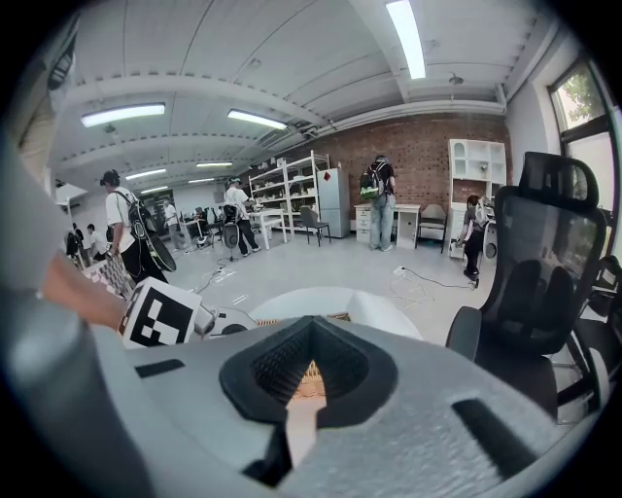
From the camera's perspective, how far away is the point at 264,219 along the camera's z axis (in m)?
3.384

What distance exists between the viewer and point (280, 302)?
0.469 m

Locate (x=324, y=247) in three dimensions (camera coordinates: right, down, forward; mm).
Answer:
(232, 66, 2941)

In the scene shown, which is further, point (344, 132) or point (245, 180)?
point (245, 180)

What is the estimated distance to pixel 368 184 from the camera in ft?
6.740

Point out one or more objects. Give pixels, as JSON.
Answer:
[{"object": "table", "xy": [379, 309]}]

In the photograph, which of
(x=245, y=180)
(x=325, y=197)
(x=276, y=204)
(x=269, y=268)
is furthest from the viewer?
(x=245, y=180)

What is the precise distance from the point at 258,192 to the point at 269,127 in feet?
8.272

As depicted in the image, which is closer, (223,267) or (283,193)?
(223,267)

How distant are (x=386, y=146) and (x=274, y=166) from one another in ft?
10.315

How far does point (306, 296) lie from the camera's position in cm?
49.3

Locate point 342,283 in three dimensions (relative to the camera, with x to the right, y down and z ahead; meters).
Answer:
(0.362, 0.475, 1.718)

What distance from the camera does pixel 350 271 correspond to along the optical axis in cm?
194.4

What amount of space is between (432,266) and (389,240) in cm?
82.9

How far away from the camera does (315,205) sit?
349.3 cm

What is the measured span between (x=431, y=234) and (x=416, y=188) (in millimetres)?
983

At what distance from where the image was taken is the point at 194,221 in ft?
15.838

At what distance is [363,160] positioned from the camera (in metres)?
2.937
